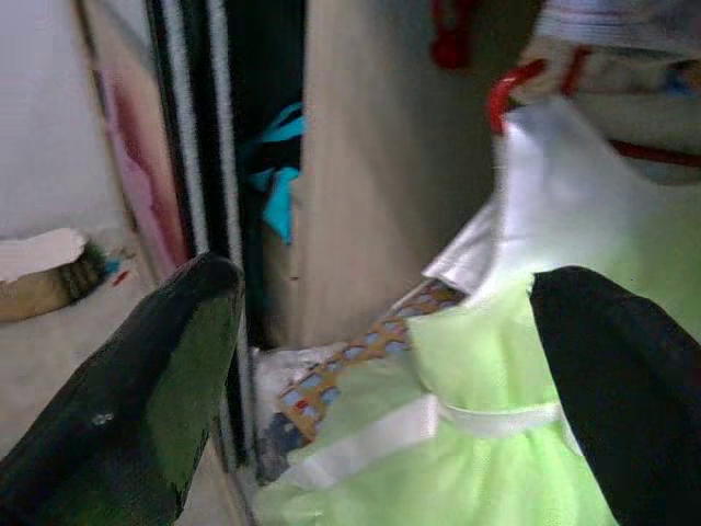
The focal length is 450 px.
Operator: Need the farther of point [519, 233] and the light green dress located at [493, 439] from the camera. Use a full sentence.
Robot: Between the light green dress located at [493, 439] and point [519, 233], the one that lies farther from the camera is the light green dress located at [493, 439].
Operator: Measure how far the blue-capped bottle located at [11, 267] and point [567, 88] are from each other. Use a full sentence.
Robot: There isn't a blue-capped bottle in this view.
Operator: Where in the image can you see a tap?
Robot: There isn't a tap in this view.
